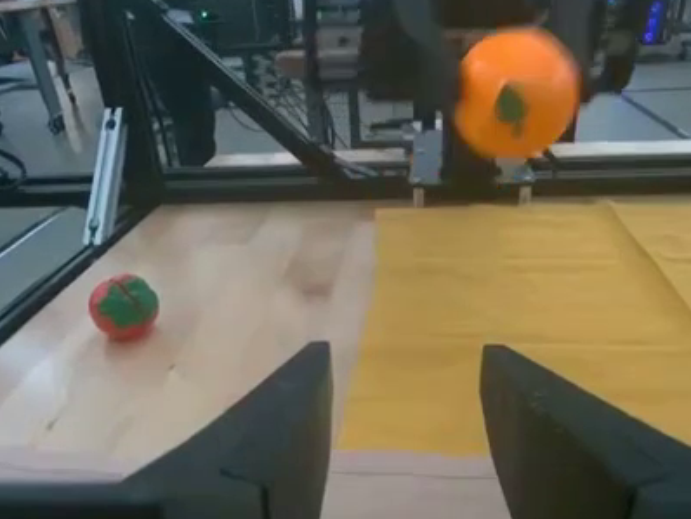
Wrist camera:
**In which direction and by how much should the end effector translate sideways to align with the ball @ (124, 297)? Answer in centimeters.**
left 17 cm

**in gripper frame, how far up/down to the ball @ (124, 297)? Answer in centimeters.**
down 8 cm

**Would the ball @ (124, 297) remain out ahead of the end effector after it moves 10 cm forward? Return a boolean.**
true

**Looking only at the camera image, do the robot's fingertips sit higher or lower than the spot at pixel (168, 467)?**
higher

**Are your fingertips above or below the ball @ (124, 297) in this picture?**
below

